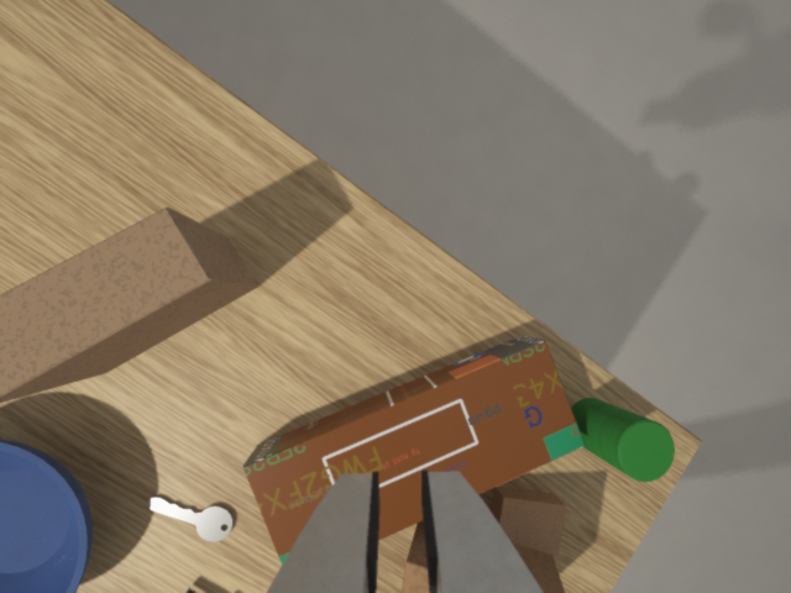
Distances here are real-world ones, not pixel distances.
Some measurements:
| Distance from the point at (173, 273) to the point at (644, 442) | 23.9 cm |
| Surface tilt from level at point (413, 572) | 18 degrees |
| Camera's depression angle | 84 degrees |
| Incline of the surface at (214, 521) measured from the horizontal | 1 degree |
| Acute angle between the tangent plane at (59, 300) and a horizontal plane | 0 degrees |
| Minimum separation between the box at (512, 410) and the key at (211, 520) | 2.7 cm |
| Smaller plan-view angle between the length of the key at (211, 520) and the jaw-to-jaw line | 15 degrees |
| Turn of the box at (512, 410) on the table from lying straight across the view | 21 degrees |
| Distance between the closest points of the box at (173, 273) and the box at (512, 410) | 8.0 cm |
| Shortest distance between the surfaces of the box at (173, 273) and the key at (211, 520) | 7.6 cm |
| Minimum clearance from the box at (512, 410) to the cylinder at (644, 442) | 0.6 cm |
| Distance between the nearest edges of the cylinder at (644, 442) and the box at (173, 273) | 21.1 cm |
